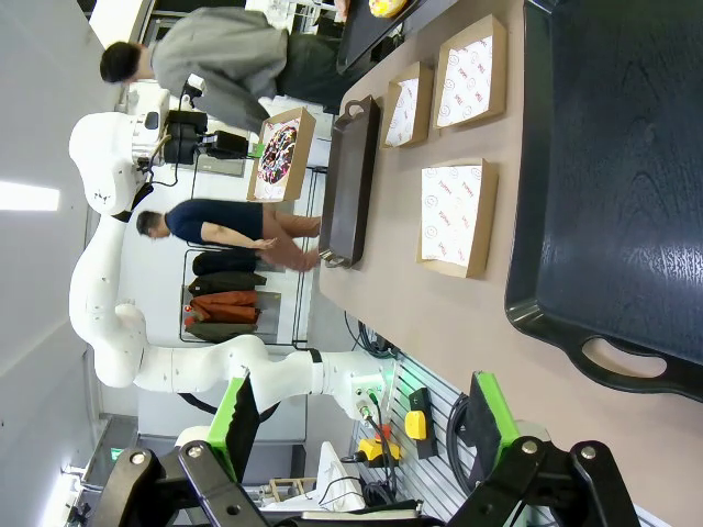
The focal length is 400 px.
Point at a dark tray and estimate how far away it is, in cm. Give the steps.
Position in the image: (343, 203)
Edges: (338, 265), (359, 102)
Size in the image = √((359 − 338)² + (265 − 102)²) = 164 px
Real size ≈ 40.8 cm
Depth = focal length × real size / size in the image = 400 × 40.8 / 164 = 99.5 cm
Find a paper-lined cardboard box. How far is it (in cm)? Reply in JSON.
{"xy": [459, 189], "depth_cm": 50.6}
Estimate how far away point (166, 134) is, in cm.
55.5
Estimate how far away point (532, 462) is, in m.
0.08
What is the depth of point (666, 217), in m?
0.24
